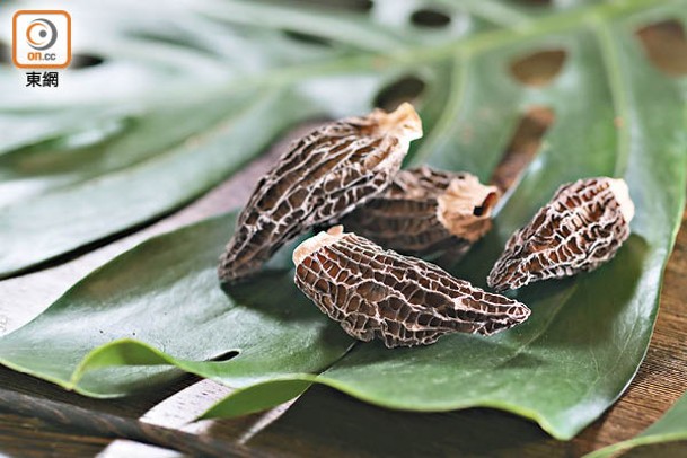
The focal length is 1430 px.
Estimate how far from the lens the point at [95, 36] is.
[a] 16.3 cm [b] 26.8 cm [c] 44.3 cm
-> c
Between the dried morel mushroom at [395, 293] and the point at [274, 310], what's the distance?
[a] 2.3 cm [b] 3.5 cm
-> b
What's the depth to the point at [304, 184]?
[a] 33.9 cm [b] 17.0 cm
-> a
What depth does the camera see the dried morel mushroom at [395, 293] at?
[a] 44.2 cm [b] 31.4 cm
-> b
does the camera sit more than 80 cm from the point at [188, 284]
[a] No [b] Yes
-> a
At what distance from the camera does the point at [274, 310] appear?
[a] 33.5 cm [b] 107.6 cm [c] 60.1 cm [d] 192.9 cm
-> a
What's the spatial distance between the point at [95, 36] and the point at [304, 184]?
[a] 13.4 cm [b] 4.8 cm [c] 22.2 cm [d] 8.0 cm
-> a
